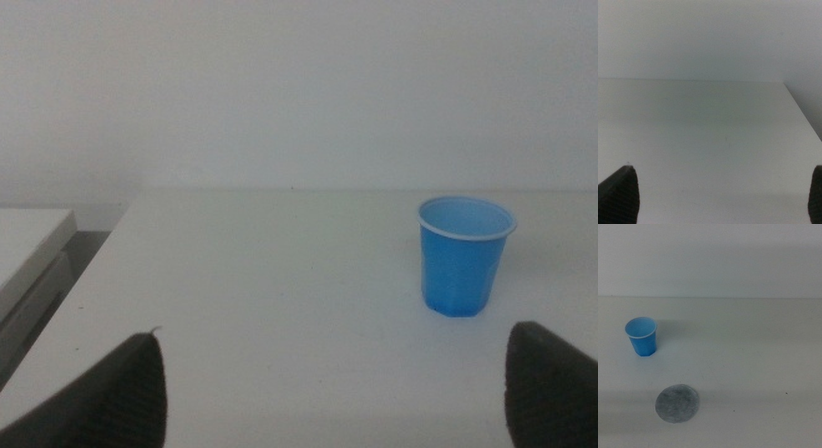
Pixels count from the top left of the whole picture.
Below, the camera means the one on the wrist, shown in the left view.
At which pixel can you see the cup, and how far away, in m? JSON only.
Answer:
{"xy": [465, 254], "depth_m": 0.390}

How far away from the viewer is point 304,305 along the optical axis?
1.446 ft

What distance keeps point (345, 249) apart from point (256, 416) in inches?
8.37

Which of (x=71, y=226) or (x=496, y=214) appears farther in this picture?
(x=71, y=226)

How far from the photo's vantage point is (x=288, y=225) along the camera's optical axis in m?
0.567

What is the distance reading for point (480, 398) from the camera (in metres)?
0.347

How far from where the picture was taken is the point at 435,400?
34.7 centimetres

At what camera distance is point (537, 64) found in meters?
0.574

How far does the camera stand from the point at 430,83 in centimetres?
58.8

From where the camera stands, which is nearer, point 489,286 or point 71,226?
point 489,286

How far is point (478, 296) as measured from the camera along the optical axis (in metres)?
0.414

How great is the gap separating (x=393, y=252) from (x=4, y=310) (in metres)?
0.336

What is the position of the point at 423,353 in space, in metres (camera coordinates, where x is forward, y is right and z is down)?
(0.386, 0.086, 0.090)

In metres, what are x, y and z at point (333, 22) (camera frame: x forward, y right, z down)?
(0.564, 0.034, -0.201)

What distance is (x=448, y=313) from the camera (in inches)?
16.70

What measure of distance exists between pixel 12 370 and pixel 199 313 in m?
0.174

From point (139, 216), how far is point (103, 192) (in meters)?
0.098

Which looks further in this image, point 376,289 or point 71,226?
point 71,226
